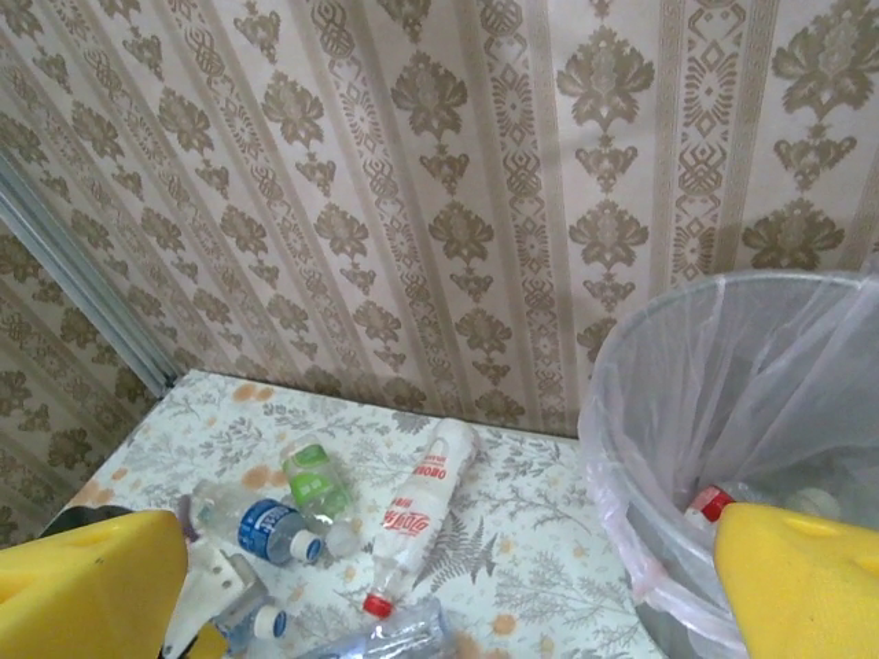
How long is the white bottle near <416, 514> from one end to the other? 0.231 metres
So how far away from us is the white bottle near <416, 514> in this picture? 0.592 metres
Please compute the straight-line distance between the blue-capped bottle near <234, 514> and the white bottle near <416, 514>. 0.234 metres
